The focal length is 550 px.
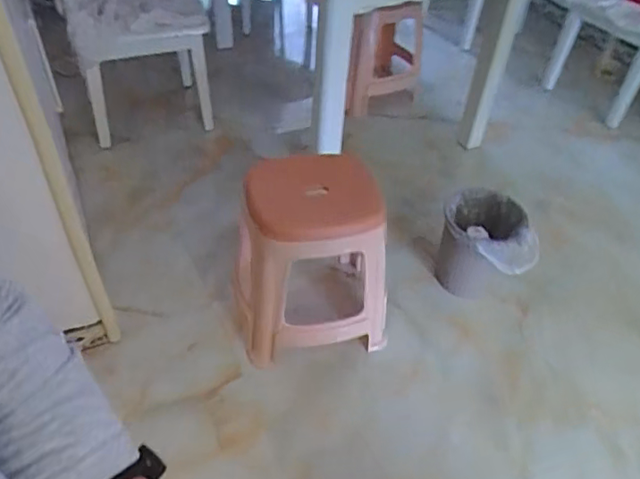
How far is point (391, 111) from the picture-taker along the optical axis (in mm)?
2436

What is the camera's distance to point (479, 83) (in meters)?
2.357

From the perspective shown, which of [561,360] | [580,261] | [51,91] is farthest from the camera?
[51,91]

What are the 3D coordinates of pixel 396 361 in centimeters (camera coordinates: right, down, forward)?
(20.7, 33.0, 148.8)

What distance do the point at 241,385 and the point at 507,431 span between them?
68.3cm

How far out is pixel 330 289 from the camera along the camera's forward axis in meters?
1.933

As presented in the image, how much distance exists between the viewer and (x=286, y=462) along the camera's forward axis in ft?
4.293

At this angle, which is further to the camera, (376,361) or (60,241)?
(376,361)

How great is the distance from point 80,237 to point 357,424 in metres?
0.792

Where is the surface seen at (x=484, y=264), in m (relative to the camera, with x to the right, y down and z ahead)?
(0.464, 0.069, 1.547)

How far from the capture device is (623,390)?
142.6 cm

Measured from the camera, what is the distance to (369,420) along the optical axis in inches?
53.99

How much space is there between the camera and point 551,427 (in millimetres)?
1383

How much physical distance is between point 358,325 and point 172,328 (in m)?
0.543

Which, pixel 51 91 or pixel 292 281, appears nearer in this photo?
pixel 292 281

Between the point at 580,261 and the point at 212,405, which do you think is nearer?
the point at 212,405

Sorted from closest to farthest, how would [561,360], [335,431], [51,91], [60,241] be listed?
[60,241], [335,431], [561,360], [51,91]

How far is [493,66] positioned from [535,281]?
3.392 ft

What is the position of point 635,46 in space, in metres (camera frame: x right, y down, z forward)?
(1.367, -0.837, 2.377)

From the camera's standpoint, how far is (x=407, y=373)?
146.9 cm

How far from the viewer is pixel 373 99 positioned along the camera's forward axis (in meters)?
2.445

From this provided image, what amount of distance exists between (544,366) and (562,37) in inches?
66.09

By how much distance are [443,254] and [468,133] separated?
0.767 meters
